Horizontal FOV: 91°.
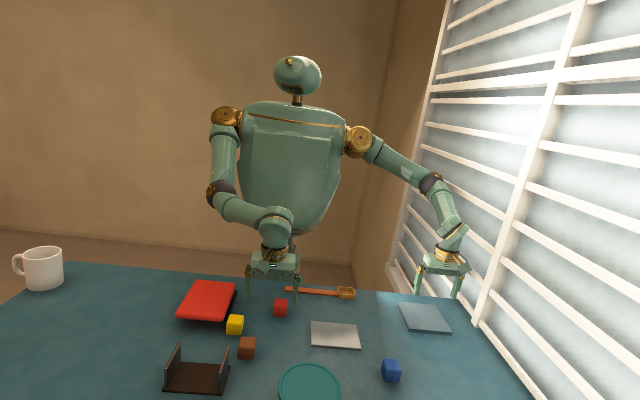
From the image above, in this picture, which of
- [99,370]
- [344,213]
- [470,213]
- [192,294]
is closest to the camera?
[99,370]

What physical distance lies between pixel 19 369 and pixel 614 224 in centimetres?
109.2

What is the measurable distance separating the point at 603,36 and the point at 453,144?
1.950 ft

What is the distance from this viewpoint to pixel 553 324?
683 millimetres

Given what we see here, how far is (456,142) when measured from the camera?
47.45 inches

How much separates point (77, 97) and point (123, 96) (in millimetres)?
353

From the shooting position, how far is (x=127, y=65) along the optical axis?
2.437 metres

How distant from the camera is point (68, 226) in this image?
2792mm

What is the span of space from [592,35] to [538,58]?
0.116 m

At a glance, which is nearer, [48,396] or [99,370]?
[48,396]

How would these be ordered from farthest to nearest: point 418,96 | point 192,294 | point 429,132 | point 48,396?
point 418,96 → point 429,132 → point 192,294 → point 48,396

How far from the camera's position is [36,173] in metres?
2.646

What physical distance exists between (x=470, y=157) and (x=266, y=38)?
6.398ft

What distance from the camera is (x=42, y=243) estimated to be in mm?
2635

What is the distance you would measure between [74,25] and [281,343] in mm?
2858

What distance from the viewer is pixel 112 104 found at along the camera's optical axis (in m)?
2.514

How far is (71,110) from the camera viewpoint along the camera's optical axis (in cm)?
251.4

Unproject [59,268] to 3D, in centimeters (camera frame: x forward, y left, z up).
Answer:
(80.2, 65.7, -17.3)

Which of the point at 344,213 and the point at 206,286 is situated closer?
the point at 206,286

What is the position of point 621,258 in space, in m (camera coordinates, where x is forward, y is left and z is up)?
(0.561, -0.532, -0.103)

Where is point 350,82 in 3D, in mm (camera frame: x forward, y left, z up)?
(2543, -244, 940)

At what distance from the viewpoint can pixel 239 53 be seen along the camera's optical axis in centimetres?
244.6

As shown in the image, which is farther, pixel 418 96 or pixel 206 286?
pixel 418 96
